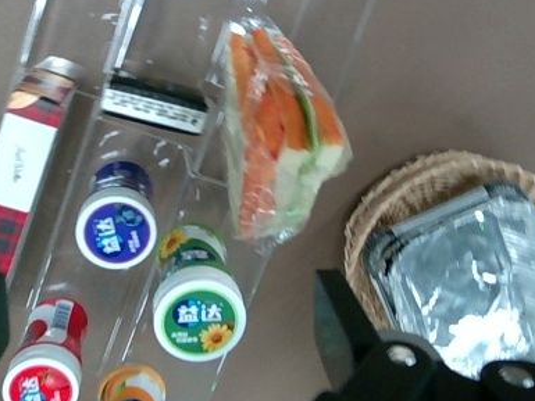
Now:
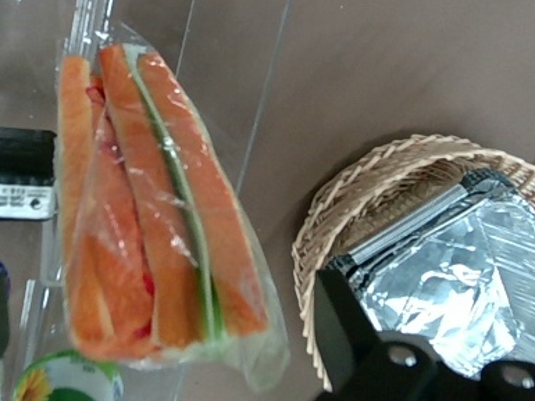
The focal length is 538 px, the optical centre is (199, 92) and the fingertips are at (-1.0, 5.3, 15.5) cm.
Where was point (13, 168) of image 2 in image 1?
[184, 98]
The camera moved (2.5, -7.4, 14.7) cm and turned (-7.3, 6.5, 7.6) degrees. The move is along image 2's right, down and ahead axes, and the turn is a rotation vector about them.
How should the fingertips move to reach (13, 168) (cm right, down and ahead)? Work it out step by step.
In image 1: (184, 98)
Lens distortion: small
Corrected for the turn = (184, 98) rotated by (7.3, -6.5, -7.6) degrees = (119, 35)
Disparity in y = 35 - 168 = -133 px
Pixels from centre = 35 - 92 = -57 px
Depth = (focal length × move down - pixels from centre × move ahead) / disparity = (538 × (-7.4) - (-57) × 14.7) / (-133) = (-3981.2 - (-837.9)) / (-133) = -3143.3 / (-133) = 23.6 cm
Right of the camera = (x - centre x) × depth / focal length = (13 - 199) × 23.6 / 538 = -8.2 cm
Down from the camera = (y - centre y) × depth / focal length = (168 - 92) × 23.6 / 538 = 3.3 cm
From the fingertips = (right, down, depth) - fingertips = (-8.2, 3.3, 23.6) - (-1.0, 5.3, 15.5) = (-7.2, -2.0, 8.1) cm
Between the fingers? no
